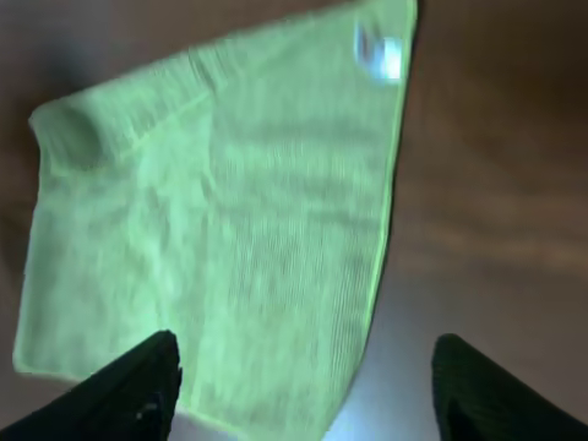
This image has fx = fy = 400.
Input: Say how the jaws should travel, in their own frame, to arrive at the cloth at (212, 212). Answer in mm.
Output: Left 66 millimetres; down 43 millimetres; forward 189 millimetres.
